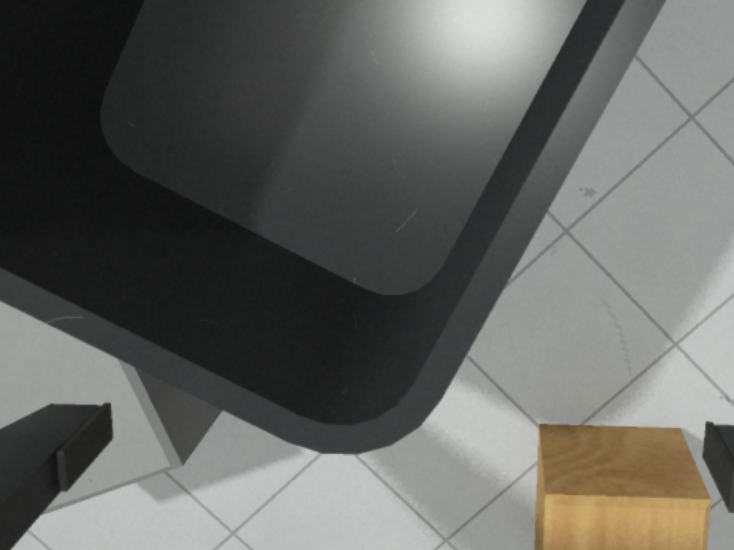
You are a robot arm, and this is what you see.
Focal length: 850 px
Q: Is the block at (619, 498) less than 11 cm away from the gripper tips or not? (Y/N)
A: Y
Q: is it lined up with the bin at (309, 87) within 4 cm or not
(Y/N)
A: N
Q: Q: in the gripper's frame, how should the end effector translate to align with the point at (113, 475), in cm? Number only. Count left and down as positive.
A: (5.8, 2.4)
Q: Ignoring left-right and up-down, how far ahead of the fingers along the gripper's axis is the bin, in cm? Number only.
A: 5.5
